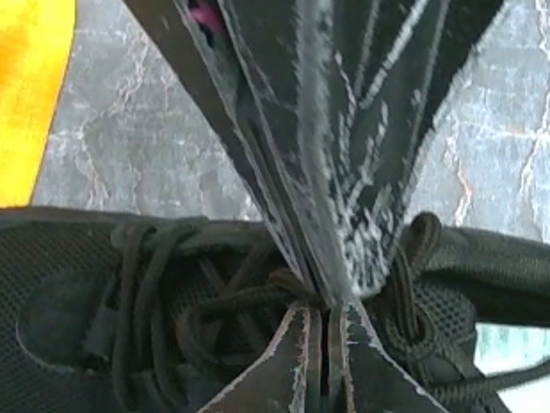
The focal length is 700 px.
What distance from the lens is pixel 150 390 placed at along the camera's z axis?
0.582 feet

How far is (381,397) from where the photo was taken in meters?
0.09

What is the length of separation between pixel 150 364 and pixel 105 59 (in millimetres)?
174

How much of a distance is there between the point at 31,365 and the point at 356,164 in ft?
0.41

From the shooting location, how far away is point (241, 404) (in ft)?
0.29

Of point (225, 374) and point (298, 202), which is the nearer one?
point (298, 202)

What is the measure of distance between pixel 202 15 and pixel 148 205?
20.5 cm

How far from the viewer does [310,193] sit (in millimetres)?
96

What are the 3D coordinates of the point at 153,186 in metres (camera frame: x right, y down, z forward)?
(-0.048, -0.008, 0.288)

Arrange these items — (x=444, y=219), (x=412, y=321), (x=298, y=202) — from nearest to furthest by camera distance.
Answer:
1. (x=298, y=202)
2. (x=412, y=321)
3. (x=444, y=219)

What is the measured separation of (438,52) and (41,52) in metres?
0.24

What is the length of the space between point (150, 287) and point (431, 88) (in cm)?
10.0

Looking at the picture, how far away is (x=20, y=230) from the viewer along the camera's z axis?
211mm

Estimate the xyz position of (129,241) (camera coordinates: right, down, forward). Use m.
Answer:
(-0.038, 0.009, 0.187)

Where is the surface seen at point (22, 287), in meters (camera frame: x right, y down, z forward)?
(-0.068, 0.022, 0.195)

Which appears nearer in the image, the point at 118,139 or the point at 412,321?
the point at 412,321

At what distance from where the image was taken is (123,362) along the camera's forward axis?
0.586 feet

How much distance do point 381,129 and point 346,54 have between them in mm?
21

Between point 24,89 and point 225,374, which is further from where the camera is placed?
point 24,89

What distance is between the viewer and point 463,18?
10.4cm

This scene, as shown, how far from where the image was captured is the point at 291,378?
0.10m

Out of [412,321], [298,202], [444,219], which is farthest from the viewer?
[444,219]

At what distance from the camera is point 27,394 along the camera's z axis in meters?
0.19
